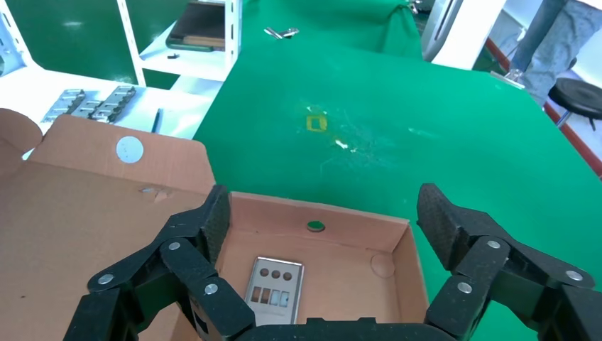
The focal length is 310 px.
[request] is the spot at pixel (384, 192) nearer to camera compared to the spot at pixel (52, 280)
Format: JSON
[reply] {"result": false}
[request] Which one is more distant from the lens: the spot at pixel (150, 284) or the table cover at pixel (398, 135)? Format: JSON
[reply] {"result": "table cover at pixel (398, 135)"}
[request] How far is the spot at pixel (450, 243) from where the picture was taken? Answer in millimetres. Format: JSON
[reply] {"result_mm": 124}
